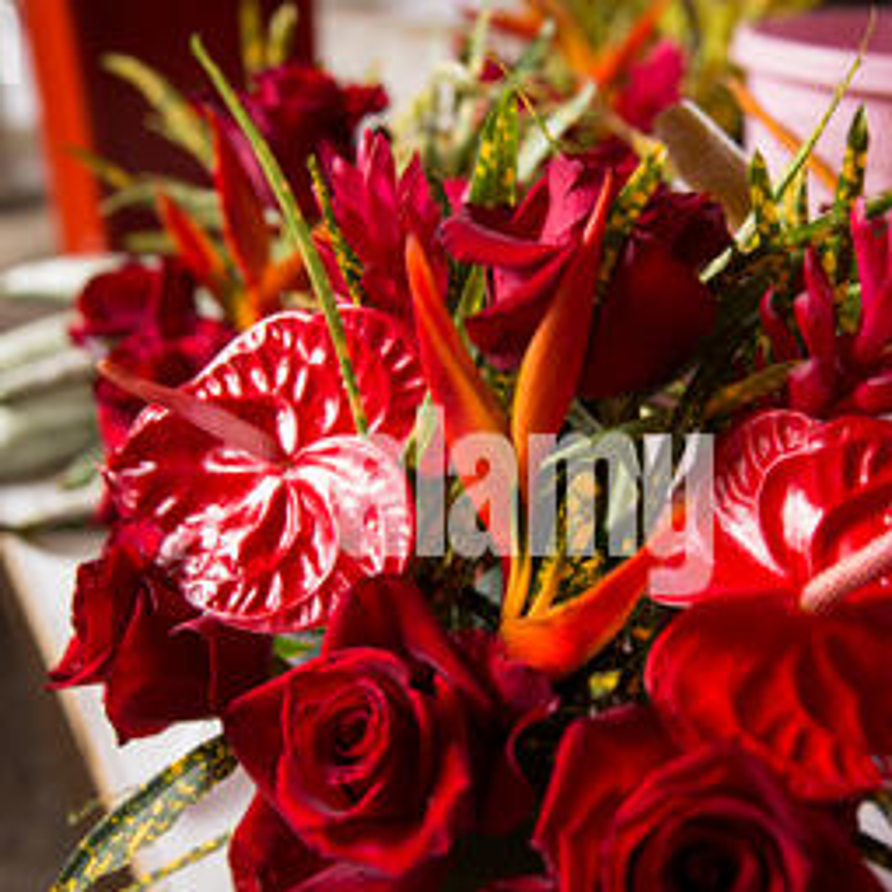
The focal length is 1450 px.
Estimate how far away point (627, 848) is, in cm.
40.3
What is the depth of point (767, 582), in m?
0.437
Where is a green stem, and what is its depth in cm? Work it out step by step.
Location: (292, 225)
Edge pixels: (197, 36), (365, 432)
Size in the image = √((365 − 197)² + (432 − 36)²) = 430 px
Physical size ≈ 14.5 cm
Depth = focal length × physical size / size in the image = 1450 × 14.5 / 430 = 48.9 cm
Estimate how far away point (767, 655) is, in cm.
42.2
